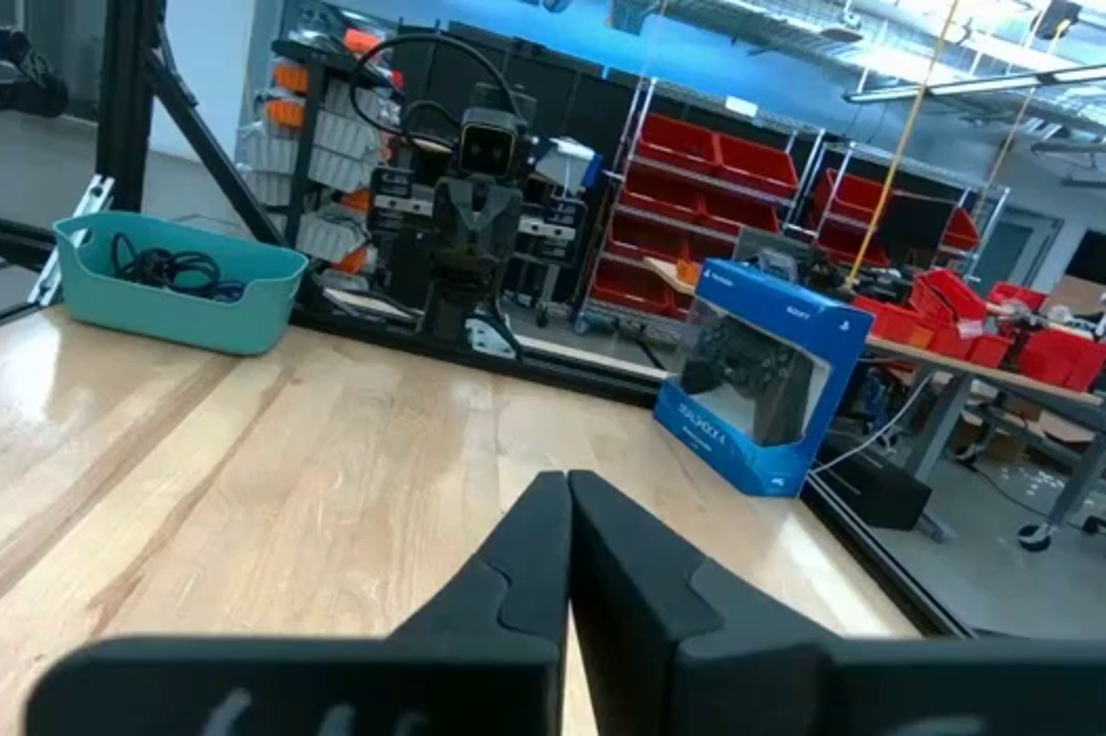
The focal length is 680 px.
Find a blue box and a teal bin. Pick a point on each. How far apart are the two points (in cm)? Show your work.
Blue box: pixel (748, 405), depth ~ 61.8 cm
Teal bin: pixel (238, 328), depth ~ 58.0 cm
Difference in the image plane ~ 45.5 cm
Depth difference = 61.8 - 58.0 = 3.8 cm
Total distance = sqrt(difference in the image plane**2 + depth difference**2) = sqrt(45.5**2 + 3.8**2) = 45.7 cm
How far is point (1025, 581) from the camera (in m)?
2.503
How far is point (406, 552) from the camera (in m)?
0.393
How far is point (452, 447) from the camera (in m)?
0.536
